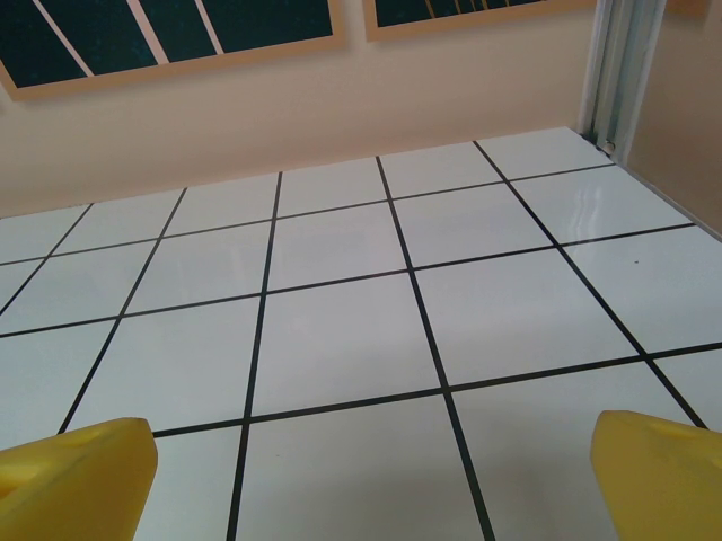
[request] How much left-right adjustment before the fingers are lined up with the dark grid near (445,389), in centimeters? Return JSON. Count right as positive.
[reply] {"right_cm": 3.9}
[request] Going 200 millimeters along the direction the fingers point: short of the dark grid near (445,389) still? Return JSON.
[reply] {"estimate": false}
